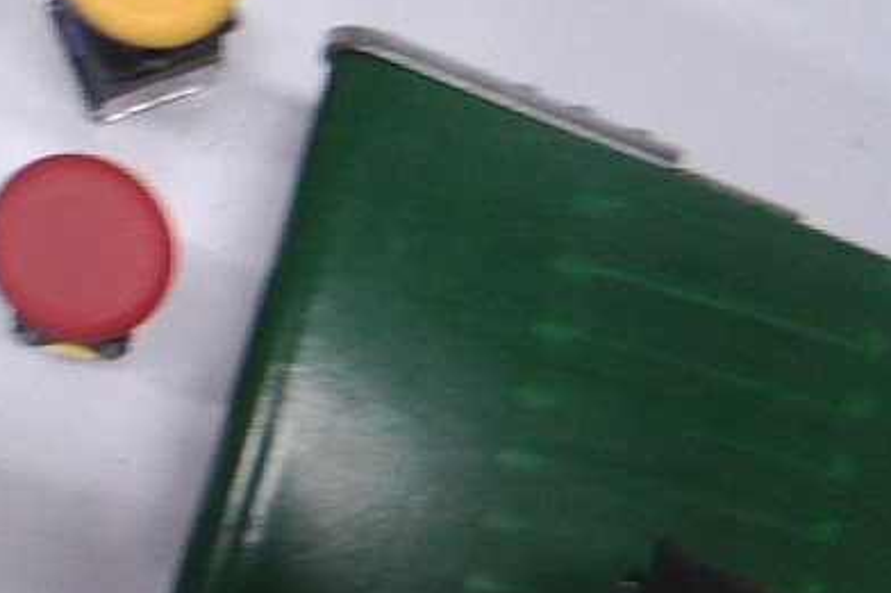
The camera depth at the red button at [82, 253] is 9 in.
